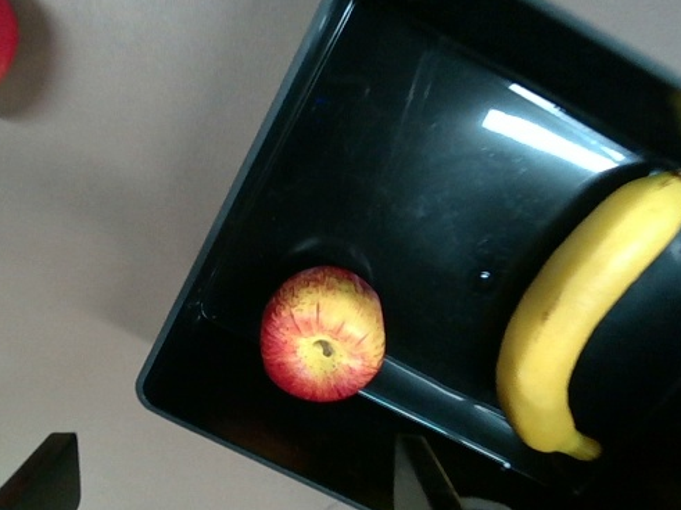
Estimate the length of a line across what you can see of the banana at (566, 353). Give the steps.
Actual span ~ 16.9 cm
Endpoints: (532, 447), (629, 183)
Apparent span = sqrt((629 - 532)**2 + (447 - 183)**2) = 281 px
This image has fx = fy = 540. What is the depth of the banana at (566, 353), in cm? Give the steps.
Depth = focal length * actual span / apparent span = 540 * 16.9 / 281 = 32.5 cm
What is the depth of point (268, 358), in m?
0.30
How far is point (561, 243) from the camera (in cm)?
32.8
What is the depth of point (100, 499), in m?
0.42
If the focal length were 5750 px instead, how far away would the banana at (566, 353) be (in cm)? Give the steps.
Depth = focal length * actual span / apparent span = 5750 * 16.9 / 281 = 345.8 cm
